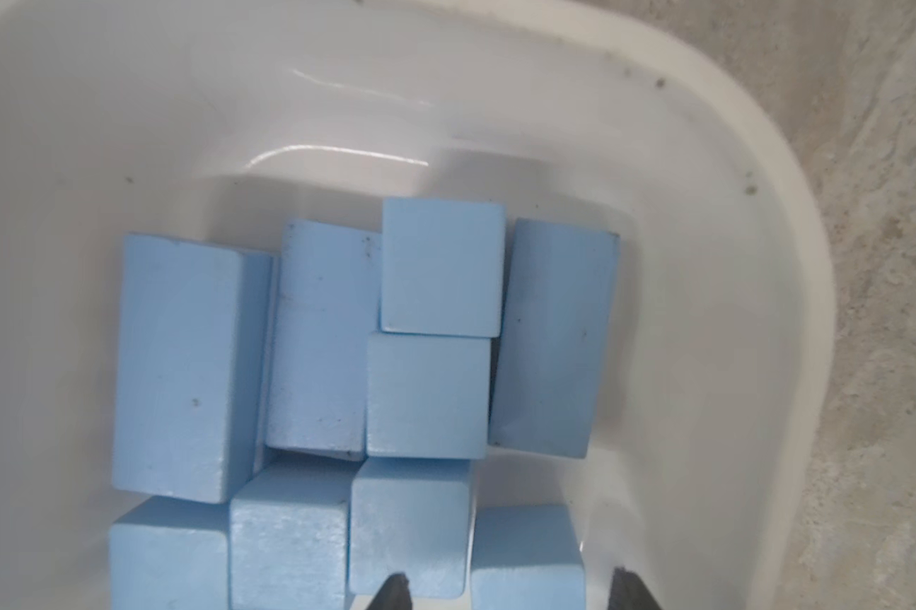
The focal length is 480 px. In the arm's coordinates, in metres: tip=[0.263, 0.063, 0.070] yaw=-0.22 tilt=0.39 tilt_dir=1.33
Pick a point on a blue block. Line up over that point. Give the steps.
Blue block: pixel (528, 578)
Spot straight below the gripper: (511, 478)
Gap right in the image ≈ 0.004 m
Gap up in the image ≈ -0.012 m
Image right, in the arm's axes = (cos(yaw), sin(yaw)) = (cos(-0.22), sin(-0.22)) = (0.976, -0.218)
Image up, in the arm's axes = (-sin(yaw), cos(yaw)) = (0.218, 0.976)
Move = gap right × image right + gap up × image up = 0.004 × (0.976, -0.218) + (-0.012) × (0.218, 0.976) = (0.001, -0.013) m
Goal = tip + move = (0.263, 0.063) + (0.001, -0.013) = (0.264, 0.050) m
Length of the move = √(0.001² + (-0.013)²) = 0.013 m
Lined up before the move (within 0.02 m)? 0.013 < 0.02, so yes
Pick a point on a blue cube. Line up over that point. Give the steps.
Blue cube: pixel (170, 540)
Spot straight below the gripper: (511, 478)
Gap right in the image ≈ -0.088 m
Gap up in the image ≈ -0.003 m
Image right, in the arm's axes = (cos(yaw), sin(yaw)) = (cos(-0.22), sin(-0.22)) = (0.976, -0.218)
Image up, in the arm's axes = (-sin(yaw), cos(yaw)) = (0.218, 0.976)
Move = gap right × image right + gap up × image up = -0.088 × (0.976, -0.218) + (-0.003) × (0.218, 0.976) = (-0.087, 0.016) m
Goal = tip + move = (0.263, 0.063) + (-0.087, 0.016) = (0.176, 0.079) m
Length of the move = √((-0.087)² + 0.016²) = 0.088 m
Lined up before the move (within 0.02 m)? 0.088 ≥ 0.02, so no
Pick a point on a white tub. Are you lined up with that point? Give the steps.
White tub: pixel (188, 80)
Spot straight below the gripper: (511, 478)
Gap right in the image ≈ -0.075 m
Gap up in the image ≈ 0.101 m
Image right, in the arm's axes = (cos(yaw), sin(yaw)) = (cos(-0.22), sin(-0.22)) = (0.976, -0.218)
Image up, in the arm's axes = (-sin(yaw), cos(yaw)) = (0.218, 0.976)
Move = gap right × image right + gap up × image up = -0.075 × (0.976, -0.218) + 0.101 × (0.218, 0.976) = (-0.051, 0.115) m
Goal = tip + move = (0.263, 0.063) + (-0.051, 0.115) = (0.212, 0.178) m
Length of the move = √((-0.051)² + 0.115²) = 0.126 m
Lined up (within 0.02 m)? 0.126 ≥ 0.02, so no
